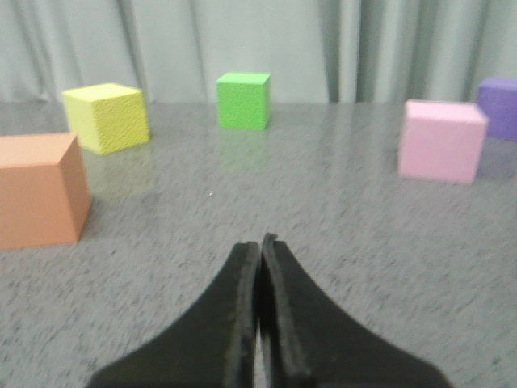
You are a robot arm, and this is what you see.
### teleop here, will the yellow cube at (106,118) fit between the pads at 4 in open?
Yes.

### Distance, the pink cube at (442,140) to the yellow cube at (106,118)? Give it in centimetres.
33.1

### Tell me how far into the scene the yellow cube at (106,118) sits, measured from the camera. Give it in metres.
0.420

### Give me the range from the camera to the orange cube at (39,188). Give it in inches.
10.1

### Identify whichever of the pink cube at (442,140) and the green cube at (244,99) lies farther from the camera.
green cube

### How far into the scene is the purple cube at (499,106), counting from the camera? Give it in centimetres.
46.6

